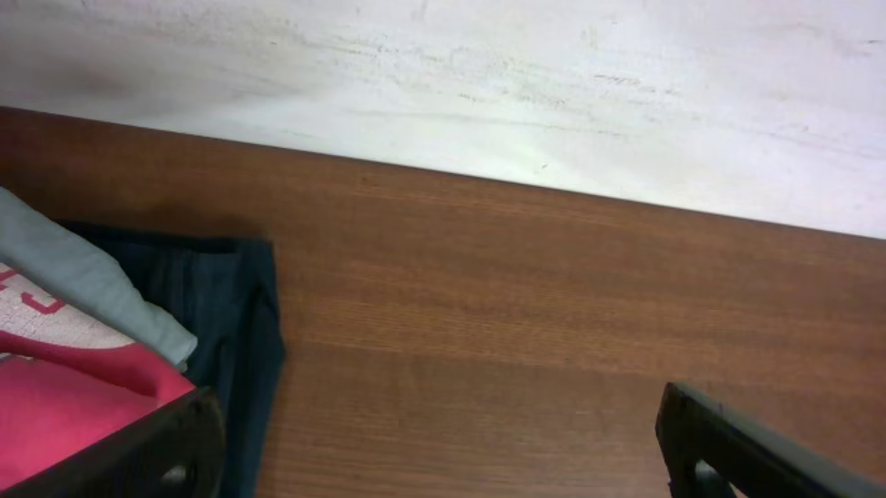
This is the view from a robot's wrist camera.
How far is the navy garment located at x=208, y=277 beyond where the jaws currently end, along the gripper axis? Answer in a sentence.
That'd be 176 mm.
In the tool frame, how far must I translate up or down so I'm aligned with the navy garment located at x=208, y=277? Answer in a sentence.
Move 68 mm down.
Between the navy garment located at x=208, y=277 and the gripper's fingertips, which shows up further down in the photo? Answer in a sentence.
The gripper's fingertips are further down in the photo.
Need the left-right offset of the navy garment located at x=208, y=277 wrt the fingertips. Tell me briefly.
150 mm left.
